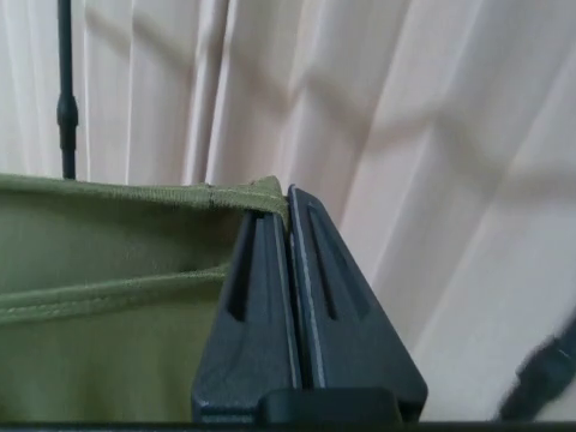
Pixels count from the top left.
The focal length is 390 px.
### What depth would a depth sensor at the camera report for pixel <233, 52>? I need it in cm.
63.8 centimeters

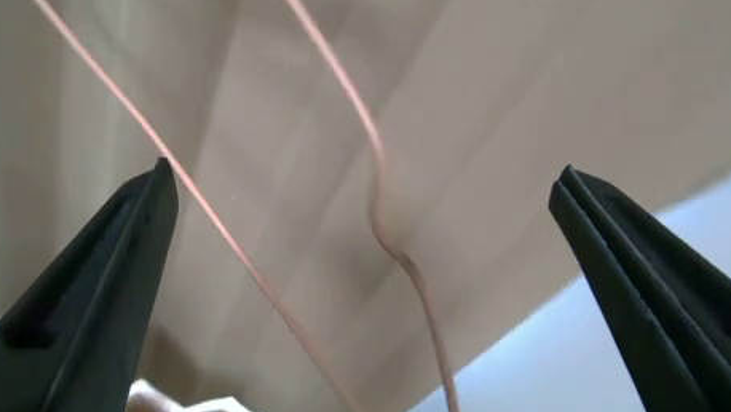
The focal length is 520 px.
### What depth would a depth sensor at the camera report for pixel <482, 166>? I need it in cm.
60.2 centimeters

